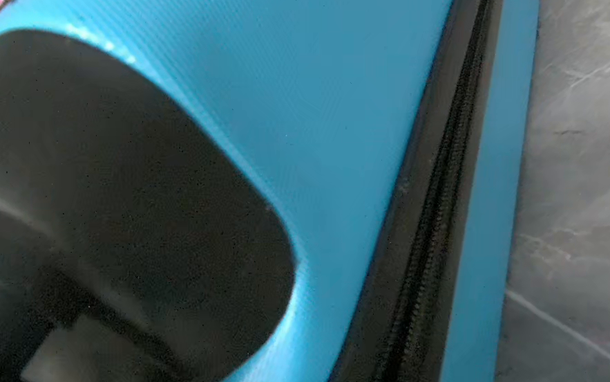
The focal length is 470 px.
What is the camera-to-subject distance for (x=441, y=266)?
134 mm

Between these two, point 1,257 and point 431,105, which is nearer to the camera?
point 1,257

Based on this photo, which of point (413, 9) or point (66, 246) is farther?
point (413, 9)

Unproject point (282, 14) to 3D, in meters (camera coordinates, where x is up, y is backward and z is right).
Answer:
(0.036, -0.100, -0.005)

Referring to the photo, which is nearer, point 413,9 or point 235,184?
point 235,184

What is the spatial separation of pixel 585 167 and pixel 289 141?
0.666ft

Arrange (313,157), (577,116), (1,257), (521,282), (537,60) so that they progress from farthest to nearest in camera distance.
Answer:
(537,60) > (577,116) > (521,282) > (313,157) > (1,257)

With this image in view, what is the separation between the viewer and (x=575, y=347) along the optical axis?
7.49 inches

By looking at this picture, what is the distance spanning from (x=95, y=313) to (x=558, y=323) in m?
0.19

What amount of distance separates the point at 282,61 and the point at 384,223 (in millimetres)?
44

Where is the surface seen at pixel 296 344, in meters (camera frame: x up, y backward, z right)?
(-0.029, -0.094, -0.001)

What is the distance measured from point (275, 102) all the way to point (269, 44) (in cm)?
1.2

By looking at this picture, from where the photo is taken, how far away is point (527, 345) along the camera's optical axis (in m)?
0.20

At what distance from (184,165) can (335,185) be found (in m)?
0.03

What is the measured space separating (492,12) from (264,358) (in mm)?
171

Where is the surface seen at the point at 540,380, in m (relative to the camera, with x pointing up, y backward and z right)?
(-0.073, -0.191, 0.097)

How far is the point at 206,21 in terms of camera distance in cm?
8.7

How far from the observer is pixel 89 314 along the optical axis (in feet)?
0.27

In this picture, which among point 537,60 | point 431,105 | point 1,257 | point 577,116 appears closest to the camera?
point 1,257

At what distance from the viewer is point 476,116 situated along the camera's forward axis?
16.7 centimetres

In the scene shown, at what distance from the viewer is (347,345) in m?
0.10

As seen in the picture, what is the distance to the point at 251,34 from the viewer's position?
0.09 meters

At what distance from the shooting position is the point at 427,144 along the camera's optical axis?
5.23 inches
